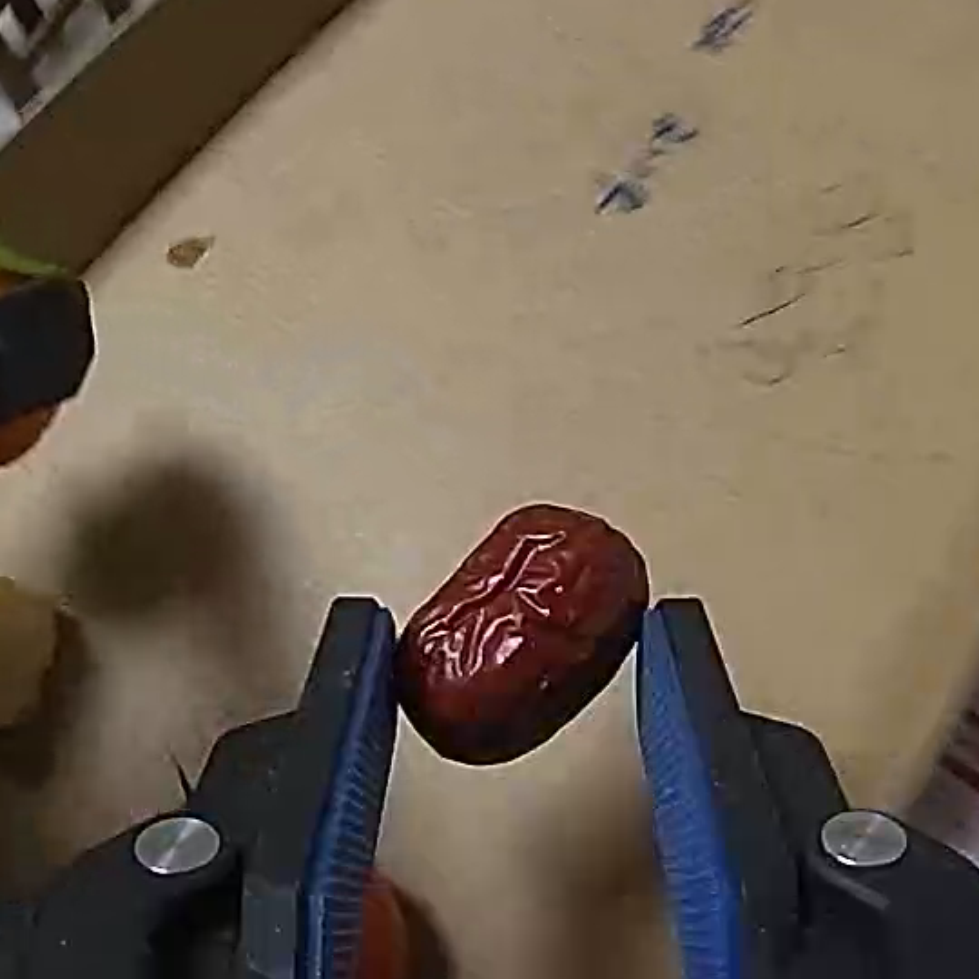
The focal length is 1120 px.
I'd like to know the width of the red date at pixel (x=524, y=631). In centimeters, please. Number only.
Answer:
2.1
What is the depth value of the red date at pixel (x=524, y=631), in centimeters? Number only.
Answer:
11.4
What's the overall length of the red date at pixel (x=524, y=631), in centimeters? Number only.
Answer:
3.1
